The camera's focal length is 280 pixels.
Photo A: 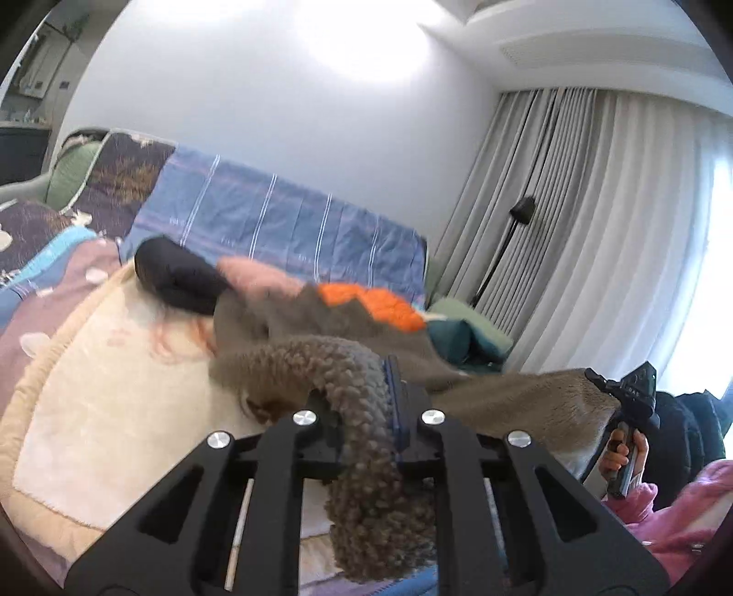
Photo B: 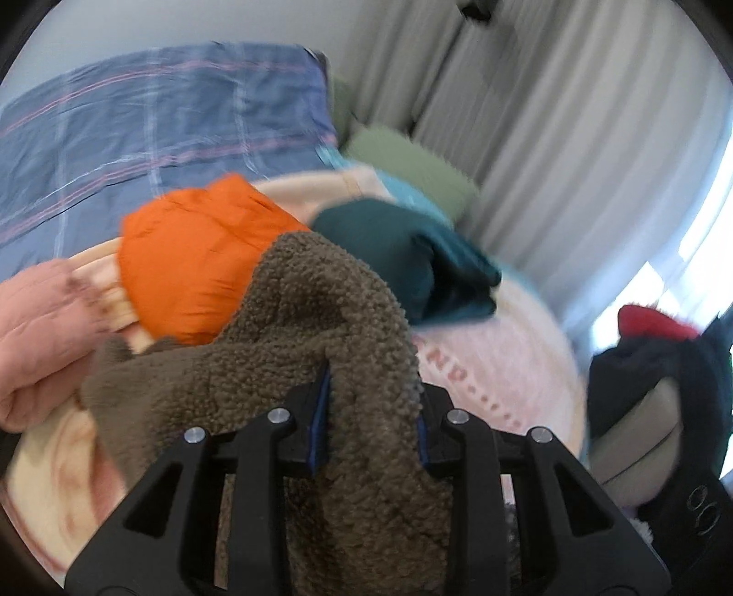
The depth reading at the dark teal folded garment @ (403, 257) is 0.34 meters.
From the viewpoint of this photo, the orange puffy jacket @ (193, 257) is 0.29 meters away.
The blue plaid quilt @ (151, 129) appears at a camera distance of 0.53 meters.
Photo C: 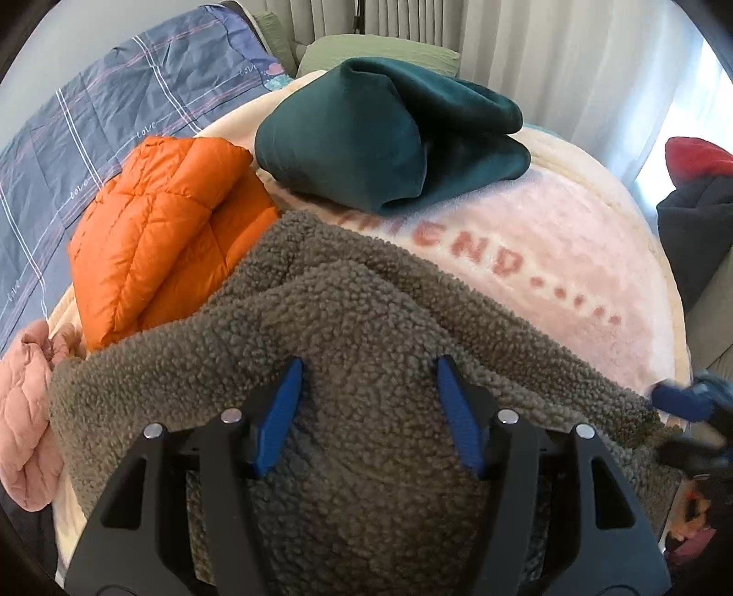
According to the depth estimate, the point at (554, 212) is 0.24 meters from the camera.
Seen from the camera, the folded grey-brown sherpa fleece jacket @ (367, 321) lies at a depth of 0.11 meters.
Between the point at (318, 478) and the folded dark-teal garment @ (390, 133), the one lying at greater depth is the folded dark-teal garment @ (390, 133).
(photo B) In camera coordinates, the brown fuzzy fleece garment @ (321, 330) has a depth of 0.12 meters.
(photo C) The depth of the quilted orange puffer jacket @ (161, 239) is 0.16 meters.
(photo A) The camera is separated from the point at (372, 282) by 1.49 meters.
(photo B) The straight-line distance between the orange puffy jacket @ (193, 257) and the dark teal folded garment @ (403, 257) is 0.26 meters.
